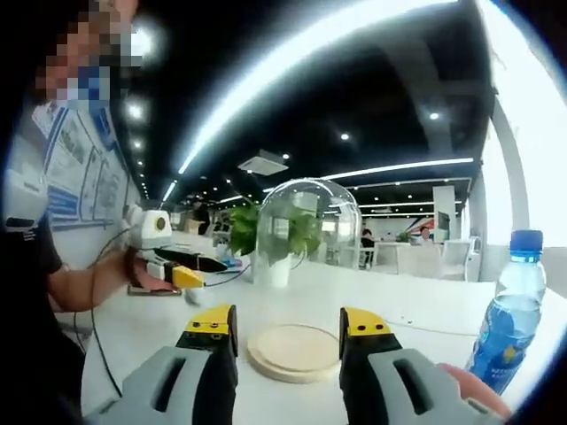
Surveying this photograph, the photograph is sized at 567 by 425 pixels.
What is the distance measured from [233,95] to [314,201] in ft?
8.61

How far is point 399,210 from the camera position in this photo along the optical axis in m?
4.88

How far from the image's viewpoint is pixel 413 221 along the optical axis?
15.006 ft

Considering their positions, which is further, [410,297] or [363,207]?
[363,207]

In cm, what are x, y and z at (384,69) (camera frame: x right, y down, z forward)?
(110.7, -178.3, 151.0)

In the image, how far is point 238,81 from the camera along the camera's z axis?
6.343ft

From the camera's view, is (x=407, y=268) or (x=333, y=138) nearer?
(x=407, y=268)

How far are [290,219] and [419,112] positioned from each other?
9.947ft

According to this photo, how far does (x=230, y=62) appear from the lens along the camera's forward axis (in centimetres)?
160.1

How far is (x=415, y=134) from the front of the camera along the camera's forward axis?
8.054 feet

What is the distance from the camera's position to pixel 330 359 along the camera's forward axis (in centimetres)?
21.1

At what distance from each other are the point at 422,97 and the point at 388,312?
2.77 metres

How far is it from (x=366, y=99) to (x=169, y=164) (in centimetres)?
477.2

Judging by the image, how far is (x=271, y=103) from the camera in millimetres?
2440

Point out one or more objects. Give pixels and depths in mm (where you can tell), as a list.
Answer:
- potted plant (270, 237): 232 mm
- dome (306, 205): 225 mm
- bottle (507, 317)

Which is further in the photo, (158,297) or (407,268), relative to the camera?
(407,268)

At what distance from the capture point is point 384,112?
2.22 meters

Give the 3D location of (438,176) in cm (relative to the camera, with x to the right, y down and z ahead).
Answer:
(363.2, -103.9, 353.9)
